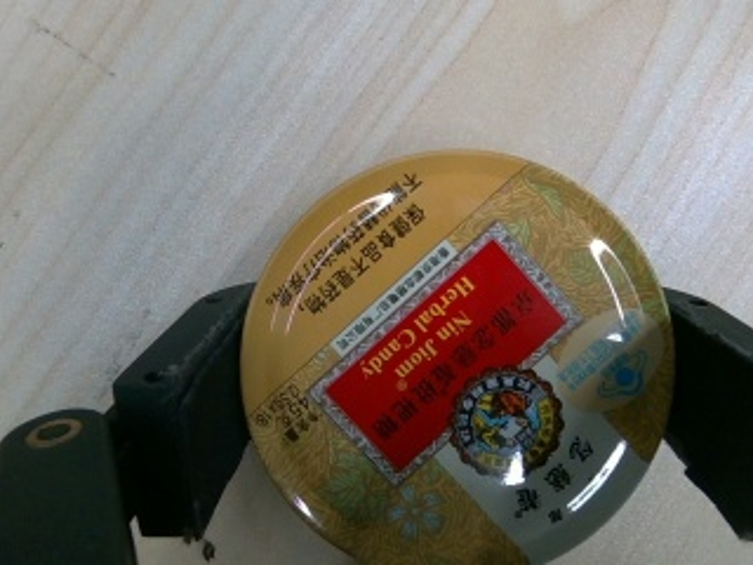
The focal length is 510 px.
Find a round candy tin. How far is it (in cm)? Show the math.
Pixel: (460, 335)
Edges: (243, 356), (671, 356)
Size in the image = 671 - 243 = 428 px
Physical size ≈ 6.1 cm
Distance from the camera = focal length * physical size / size in the image = 510 * 6.1 / 428 = 7.3 cm
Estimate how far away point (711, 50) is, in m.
0.104
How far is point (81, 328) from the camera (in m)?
0.103
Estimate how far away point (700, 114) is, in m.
0.104
